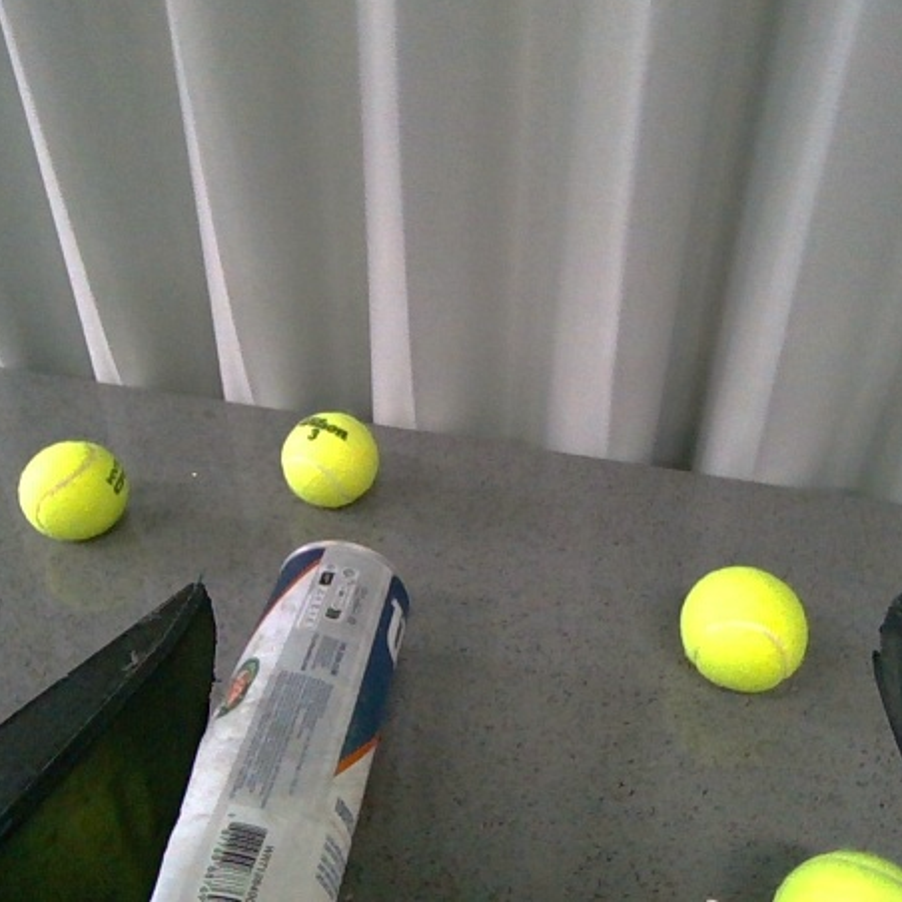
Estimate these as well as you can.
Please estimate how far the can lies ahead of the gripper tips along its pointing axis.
Approximately 5 inches
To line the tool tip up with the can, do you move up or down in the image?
Down
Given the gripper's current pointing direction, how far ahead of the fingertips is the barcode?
Approximately 4 inches
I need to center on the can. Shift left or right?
Left
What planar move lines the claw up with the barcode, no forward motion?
Left 4 inches, then down 8 inches
